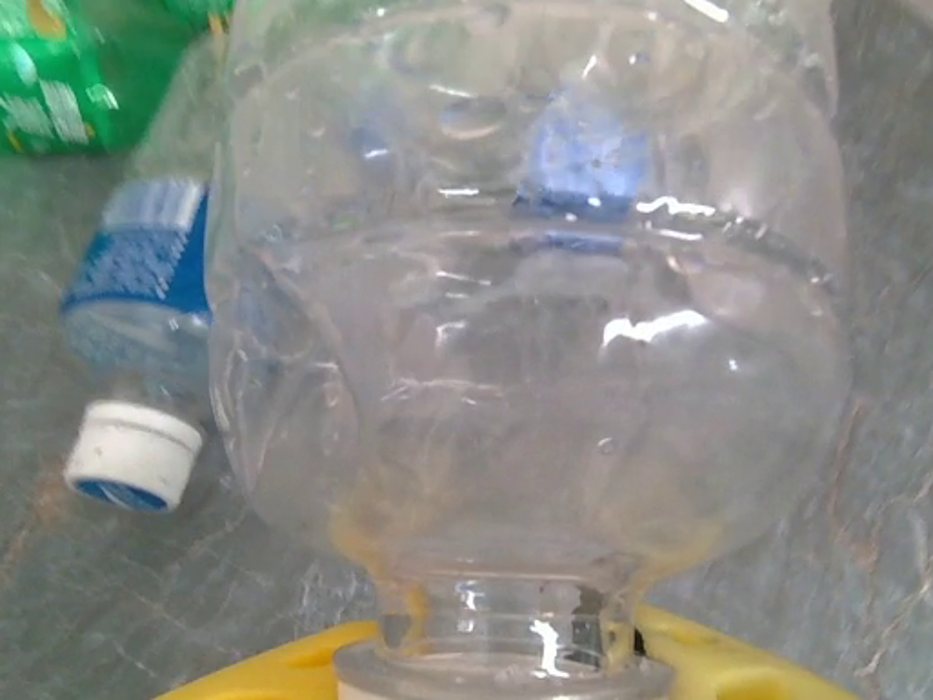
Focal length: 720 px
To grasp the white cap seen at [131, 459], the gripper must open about 1 inch.
